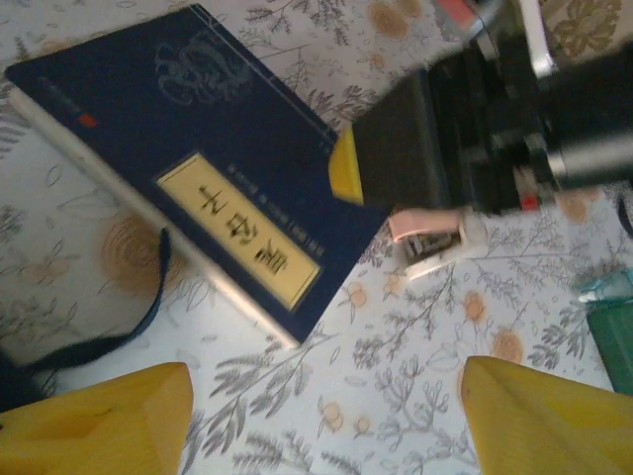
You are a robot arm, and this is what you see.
Operator: After turning the picture upside down, would the strap at (80, 353) end up nearer the bottom edge than the dark blue book at (168, 113)?
Robot: no
Operator: Would panning the wrist camera slightly right bring the dark blue book at (168, 113) nearer the image centre?
Robot: no
Operator: Once the photo is flipped top to bottom, which side of the frame holds the dark blue book at (168, 113), right or left?
Robot: left
